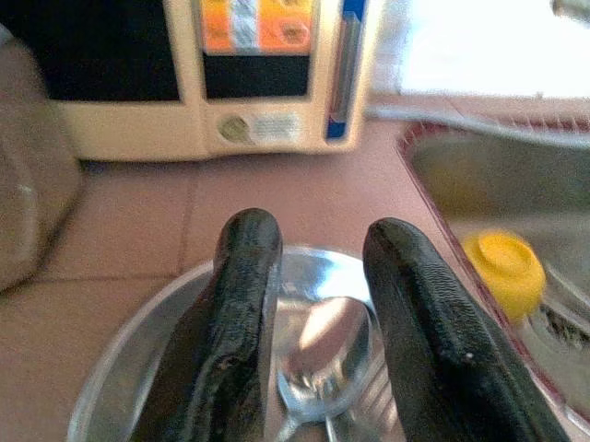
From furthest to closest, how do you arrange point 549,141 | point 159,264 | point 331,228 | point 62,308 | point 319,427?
point 549,141
point 331,228
point 159,264
point 62,308
point 319,427

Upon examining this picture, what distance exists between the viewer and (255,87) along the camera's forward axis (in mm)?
246

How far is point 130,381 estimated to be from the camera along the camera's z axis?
163mm

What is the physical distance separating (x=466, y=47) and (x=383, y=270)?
1.415 ft

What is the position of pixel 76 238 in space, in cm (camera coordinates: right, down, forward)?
(-14.3, 1.1, 23.8)

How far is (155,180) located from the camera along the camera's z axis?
0.287 metres

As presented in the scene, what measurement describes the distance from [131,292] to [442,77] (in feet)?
1.348

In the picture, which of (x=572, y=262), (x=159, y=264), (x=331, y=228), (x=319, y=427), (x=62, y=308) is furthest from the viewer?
(x=572, y=262)

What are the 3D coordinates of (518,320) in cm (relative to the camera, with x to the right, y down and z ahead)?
(24.0, 10.9, 40.3)

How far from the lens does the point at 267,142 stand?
0.902ft

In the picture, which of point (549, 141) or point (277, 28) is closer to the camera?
point (277, 28)

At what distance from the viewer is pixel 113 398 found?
15.6 centimetres

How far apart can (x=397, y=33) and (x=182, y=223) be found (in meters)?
0.312

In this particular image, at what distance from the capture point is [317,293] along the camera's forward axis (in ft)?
0.643

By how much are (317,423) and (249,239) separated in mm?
114

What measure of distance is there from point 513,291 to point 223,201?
0.308 meters

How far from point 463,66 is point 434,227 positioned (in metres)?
0.265

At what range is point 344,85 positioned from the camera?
0.258 metres

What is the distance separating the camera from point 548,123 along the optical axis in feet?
1.353

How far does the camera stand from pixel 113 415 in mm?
153

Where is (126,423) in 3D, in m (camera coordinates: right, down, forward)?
(-0.072, 0.085, 0.155)

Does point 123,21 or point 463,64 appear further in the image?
point 463,64

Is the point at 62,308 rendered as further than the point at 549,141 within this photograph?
No
